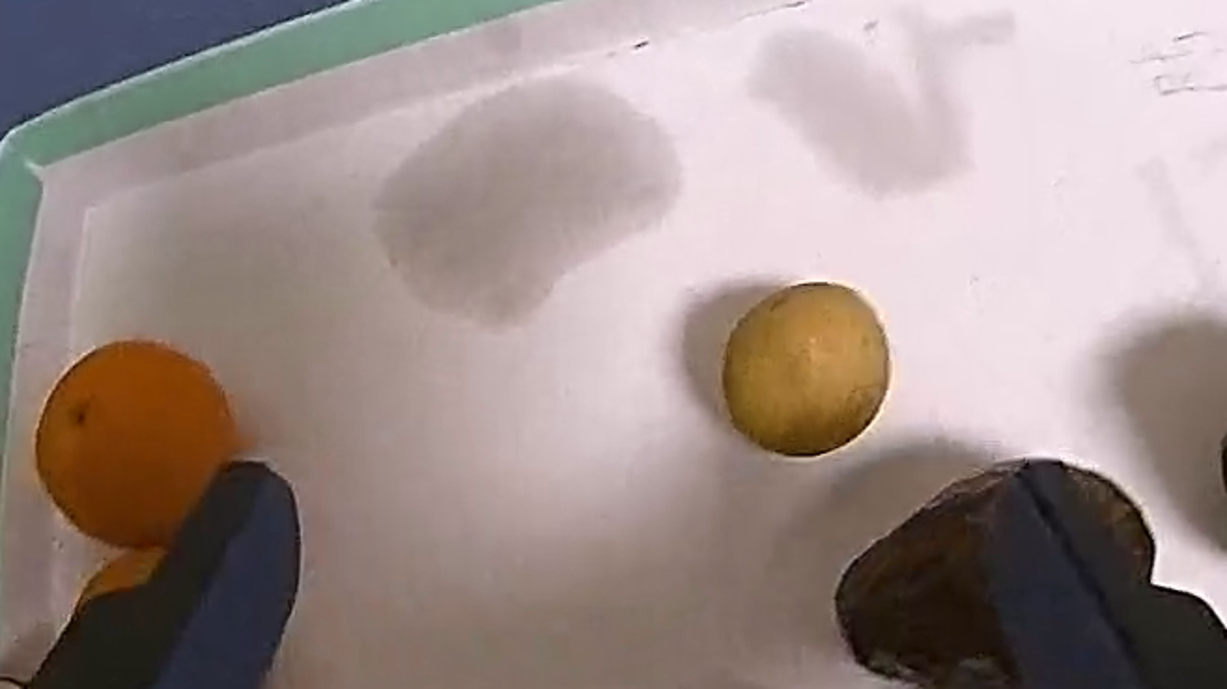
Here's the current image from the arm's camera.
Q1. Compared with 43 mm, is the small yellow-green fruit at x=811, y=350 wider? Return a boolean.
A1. False

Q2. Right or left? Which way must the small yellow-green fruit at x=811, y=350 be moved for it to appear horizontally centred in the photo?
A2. left

